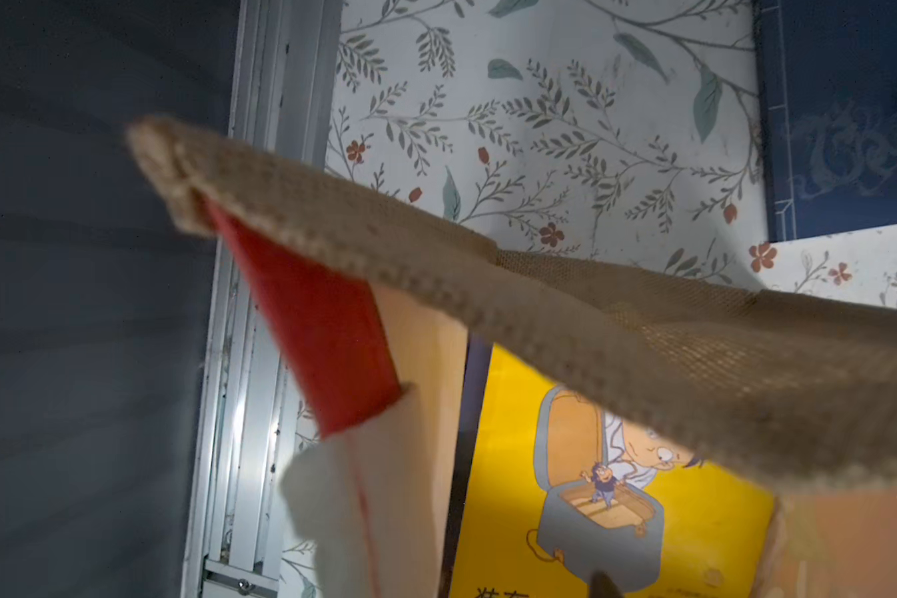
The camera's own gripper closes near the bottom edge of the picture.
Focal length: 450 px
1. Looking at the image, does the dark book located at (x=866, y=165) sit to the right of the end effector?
yes
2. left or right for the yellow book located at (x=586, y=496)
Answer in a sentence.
To grasp the yellow book located at (x=586, y=496), the jaws have to slide right.
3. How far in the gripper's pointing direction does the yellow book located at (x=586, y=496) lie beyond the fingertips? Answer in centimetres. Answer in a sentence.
Measured along the approach axis, the fingertips are short of the yellow book located at (x=586, y=496) by 10.9 centimetres.
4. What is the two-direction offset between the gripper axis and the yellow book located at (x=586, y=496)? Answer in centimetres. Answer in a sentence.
The gripper should go 4.6 centimetres to the right and 8.2 centimetres down.
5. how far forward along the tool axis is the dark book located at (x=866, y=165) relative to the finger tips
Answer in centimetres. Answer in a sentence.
Along the tool axis, the dark book located at (x=866, y=165) sits beyond the tool tip by 20.3 centimetres.
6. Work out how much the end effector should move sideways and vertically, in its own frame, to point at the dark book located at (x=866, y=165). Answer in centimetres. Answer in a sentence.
It's 20.8 centimetres to the right and 5.7 centimetres up in the gripper's frame.
